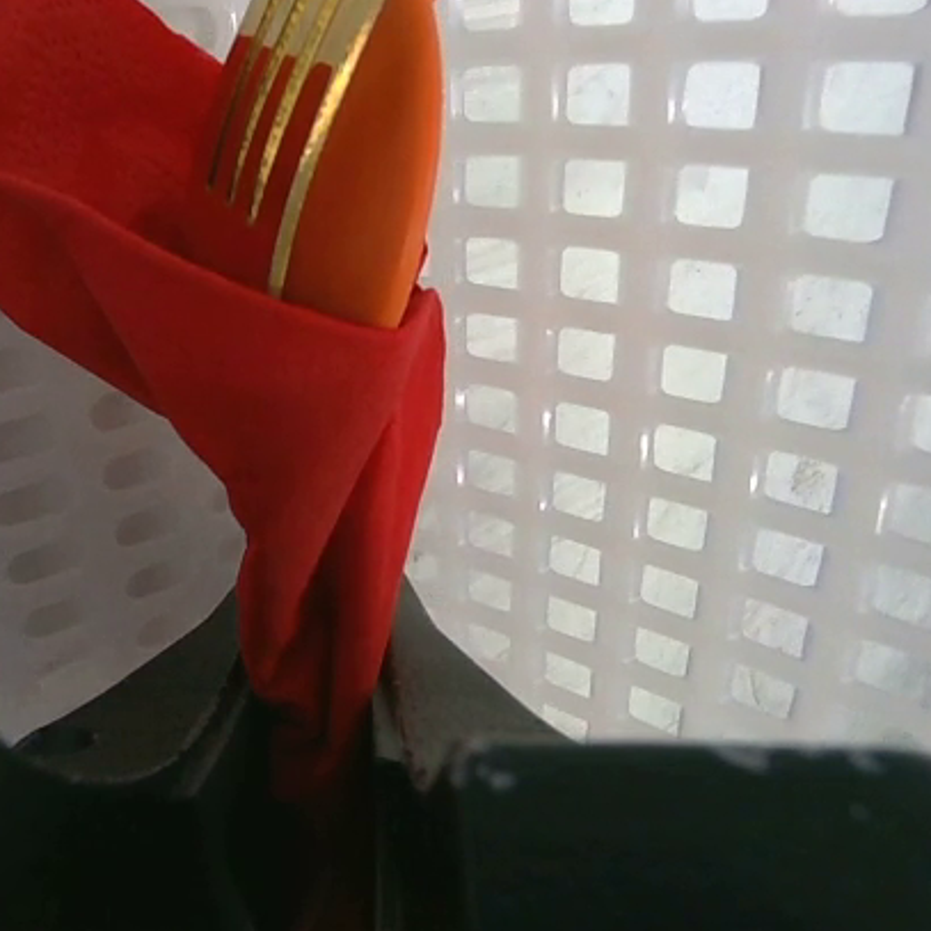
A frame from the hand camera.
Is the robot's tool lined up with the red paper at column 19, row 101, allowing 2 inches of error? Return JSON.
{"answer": false}
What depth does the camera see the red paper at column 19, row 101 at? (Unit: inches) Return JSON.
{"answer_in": 3.6}
